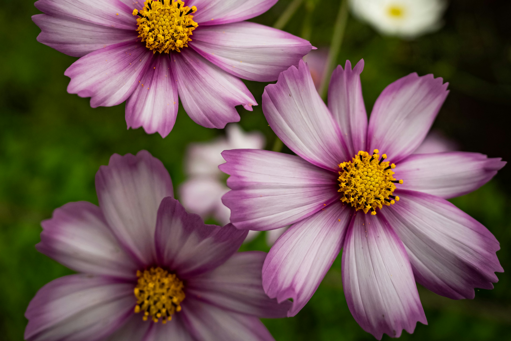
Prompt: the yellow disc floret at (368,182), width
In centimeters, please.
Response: About 1.4 centimeters, judging by the image.

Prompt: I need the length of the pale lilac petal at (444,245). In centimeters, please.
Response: It's about 3.0 centimeters long.

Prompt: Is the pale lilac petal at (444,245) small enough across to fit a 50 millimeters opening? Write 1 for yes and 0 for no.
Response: 1

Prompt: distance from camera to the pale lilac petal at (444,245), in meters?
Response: Maybe 0.132 meters.

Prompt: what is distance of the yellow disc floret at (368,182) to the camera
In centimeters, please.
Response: Close to 13.5 centimeters.

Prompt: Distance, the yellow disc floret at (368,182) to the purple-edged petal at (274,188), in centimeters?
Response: It's about 2.4 centimeters.

